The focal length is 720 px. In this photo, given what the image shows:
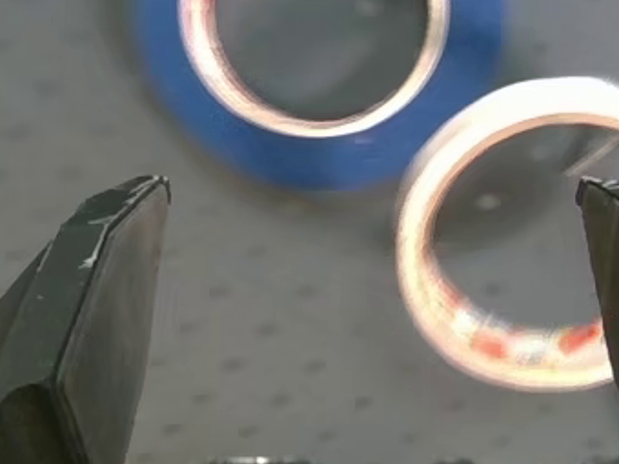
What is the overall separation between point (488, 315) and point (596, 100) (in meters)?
0.10

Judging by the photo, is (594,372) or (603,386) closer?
(594,372)

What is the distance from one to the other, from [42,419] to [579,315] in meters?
0.21

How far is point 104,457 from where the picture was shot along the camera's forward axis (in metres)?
0.09

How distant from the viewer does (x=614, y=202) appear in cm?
11.1

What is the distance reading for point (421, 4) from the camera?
0.22 m

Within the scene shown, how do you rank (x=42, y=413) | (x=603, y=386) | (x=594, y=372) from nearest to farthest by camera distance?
(x=42, y=413)
(x=594, y=372)
(x=603, y=386)

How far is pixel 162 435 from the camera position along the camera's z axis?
0.32m

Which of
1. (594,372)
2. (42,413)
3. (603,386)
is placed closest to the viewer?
(42,413)

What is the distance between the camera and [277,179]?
24.5 cm

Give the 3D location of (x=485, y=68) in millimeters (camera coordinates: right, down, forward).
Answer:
(54, -50, 216)

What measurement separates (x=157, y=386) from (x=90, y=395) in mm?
230

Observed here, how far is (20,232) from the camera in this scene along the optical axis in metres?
0.29

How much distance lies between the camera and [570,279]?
25.1 cm

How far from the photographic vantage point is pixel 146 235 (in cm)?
11.5

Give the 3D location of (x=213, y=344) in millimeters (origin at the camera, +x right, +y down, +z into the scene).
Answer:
(-38, 45, 296)

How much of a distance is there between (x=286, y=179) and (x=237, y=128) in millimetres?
24

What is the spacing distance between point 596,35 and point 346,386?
160 mm

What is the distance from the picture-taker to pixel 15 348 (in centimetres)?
8.3

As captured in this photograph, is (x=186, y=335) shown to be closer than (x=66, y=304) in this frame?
No

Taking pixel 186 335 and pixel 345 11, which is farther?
pixel 186 335

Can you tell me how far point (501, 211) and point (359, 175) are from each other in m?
0.05

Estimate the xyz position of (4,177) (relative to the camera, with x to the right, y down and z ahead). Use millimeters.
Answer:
(-120, -22, 283)
